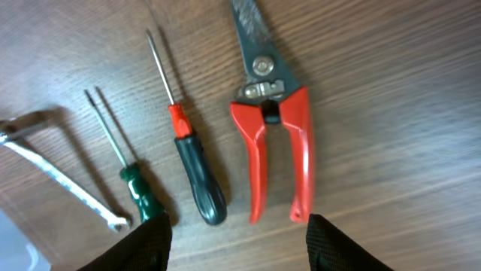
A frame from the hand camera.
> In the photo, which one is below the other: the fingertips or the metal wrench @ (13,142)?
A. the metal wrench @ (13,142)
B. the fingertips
B
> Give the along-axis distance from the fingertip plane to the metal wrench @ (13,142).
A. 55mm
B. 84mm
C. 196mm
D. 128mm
B
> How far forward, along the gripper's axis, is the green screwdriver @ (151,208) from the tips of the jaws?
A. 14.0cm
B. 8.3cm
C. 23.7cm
B
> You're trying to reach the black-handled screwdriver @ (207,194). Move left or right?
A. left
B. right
A
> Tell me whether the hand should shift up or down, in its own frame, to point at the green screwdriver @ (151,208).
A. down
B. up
A
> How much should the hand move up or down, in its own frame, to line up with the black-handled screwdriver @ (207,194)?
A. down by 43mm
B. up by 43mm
A
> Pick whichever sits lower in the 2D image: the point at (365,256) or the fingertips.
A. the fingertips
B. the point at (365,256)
B
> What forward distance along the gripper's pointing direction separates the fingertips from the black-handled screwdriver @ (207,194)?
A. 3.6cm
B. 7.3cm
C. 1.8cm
B
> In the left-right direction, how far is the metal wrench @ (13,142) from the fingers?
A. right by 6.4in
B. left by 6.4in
B
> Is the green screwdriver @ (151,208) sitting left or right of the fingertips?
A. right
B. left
B
